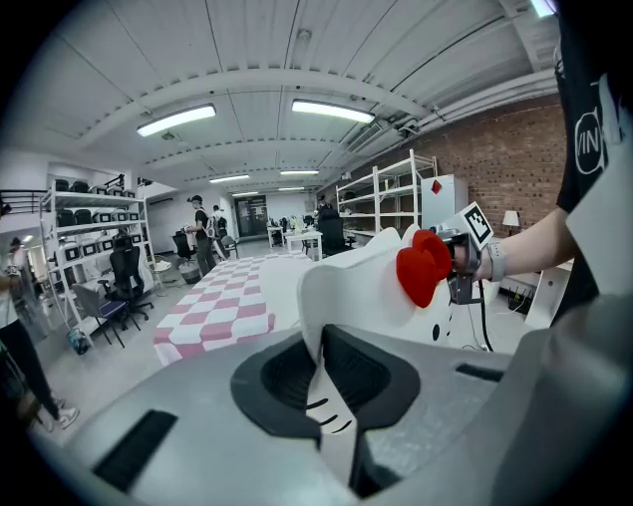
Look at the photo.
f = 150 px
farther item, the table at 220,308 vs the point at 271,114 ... the point at 271,114
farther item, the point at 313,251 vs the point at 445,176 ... the point at 313,251
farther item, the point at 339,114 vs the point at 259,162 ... the point at 259,162
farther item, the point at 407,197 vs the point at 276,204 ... the point at 276,204
